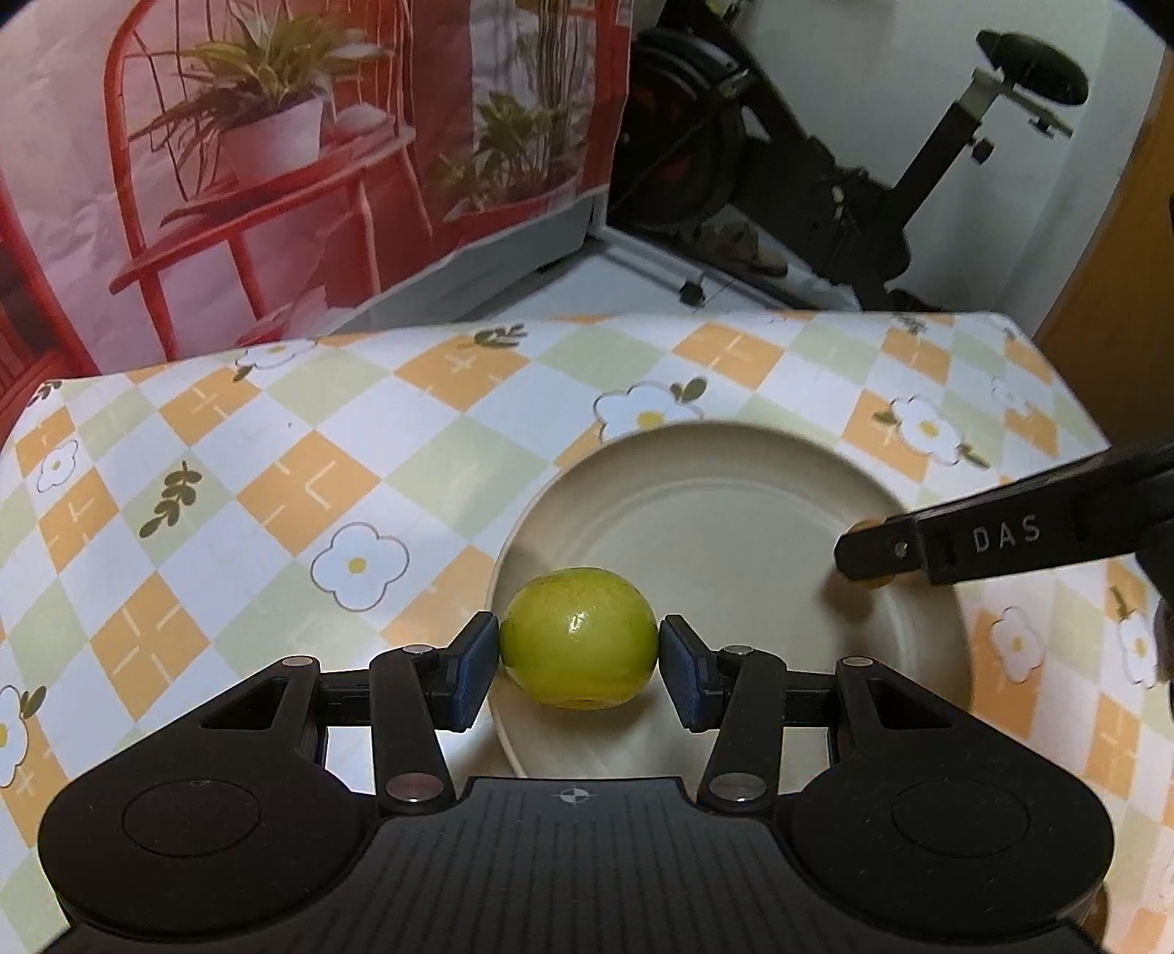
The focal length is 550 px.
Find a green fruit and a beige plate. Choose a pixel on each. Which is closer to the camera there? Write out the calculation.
Green fruit: at (580, 641), depth: about 14.0 cm
Beige plate: at (723, 521), depth: about 23.4 cm
Depths: 14.0 < 23.4
Closer to the camera: green fruit
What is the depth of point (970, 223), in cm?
90.5
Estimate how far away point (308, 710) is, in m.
0.079
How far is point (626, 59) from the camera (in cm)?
81.3
